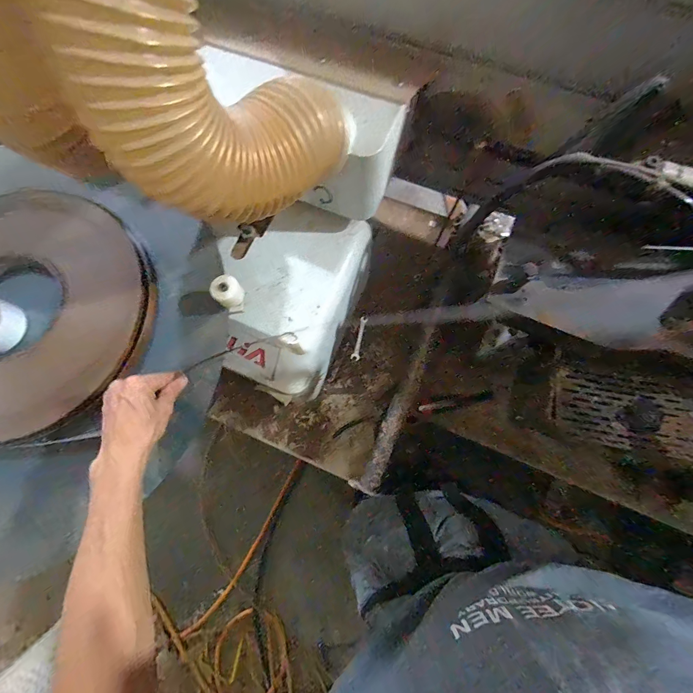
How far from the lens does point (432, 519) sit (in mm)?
482

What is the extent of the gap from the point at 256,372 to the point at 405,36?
1.977 ft

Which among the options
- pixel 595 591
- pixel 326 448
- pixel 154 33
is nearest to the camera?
pixel 154 33

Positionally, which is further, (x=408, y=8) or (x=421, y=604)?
(x=408, y=8)

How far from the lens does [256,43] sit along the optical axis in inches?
18.87

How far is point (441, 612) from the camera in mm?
281

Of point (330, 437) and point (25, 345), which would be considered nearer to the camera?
point (25, 345)

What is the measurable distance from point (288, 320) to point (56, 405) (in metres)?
0.409

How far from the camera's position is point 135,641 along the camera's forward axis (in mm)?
275

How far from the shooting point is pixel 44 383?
0.532m

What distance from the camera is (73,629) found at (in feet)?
0.884

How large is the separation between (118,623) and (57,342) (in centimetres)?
46.2

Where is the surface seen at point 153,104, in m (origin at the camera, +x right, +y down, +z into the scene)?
(-0.144, -0.180, 0.239)

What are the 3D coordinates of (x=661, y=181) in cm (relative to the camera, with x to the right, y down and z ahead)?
(37.4, -19.6, 38.1)

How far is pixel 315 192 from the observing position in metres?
0.533

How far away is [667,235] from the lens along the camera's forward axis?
0.447m

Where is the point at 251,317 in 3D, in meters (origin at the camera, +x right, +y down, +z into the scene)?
(-0.164, -0.051, 0.556)

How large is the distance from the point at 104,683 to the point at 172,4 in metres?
0.506

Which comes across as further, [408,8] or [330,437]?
[330,437]

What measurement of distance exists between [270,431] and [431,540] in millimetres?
450

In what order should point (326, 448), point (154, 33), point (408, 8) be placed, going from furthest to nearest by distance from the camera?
point (326, 448) → point (408, 8) → point (154, 33)

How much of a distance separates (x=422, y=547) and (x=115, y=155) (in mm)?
551

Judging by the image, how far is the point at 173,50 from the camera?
0.757 ft
